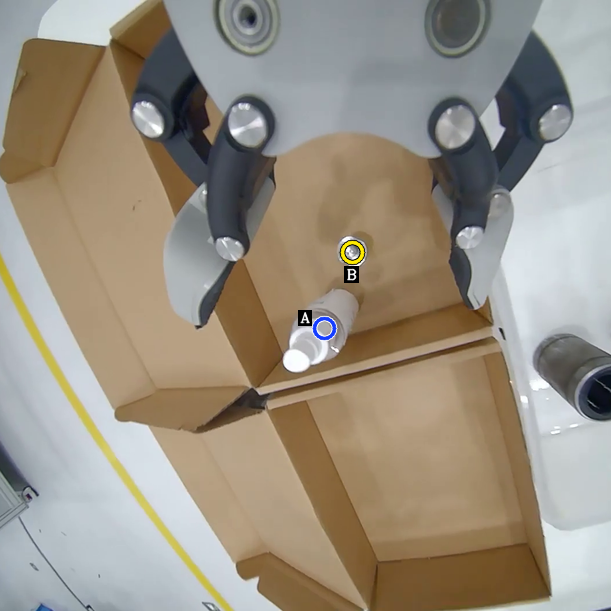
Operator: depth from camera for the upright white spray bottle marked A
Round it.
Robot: 19 cm
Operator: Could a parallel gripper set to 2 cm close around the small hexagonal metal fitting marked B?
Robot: no
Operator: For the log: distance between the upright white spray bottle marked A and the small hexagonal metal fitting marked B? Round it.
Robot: 11 cm
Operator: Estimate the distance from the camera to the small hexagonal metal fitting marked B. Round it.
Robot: 27 cm
